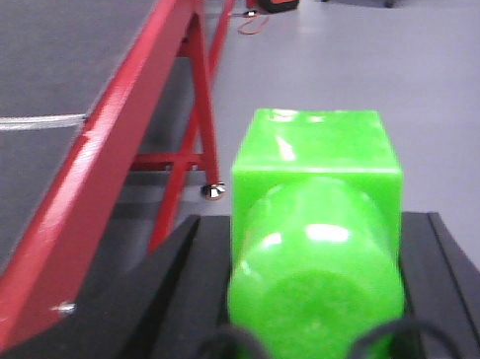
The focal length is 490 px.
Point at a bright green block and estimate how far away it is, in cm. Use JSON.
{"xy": [314, 281], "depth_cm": 8.1}
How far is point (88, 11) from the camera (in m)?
0.936
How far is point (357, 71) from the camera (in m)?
2.271
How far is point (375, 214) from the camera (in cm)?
9.4
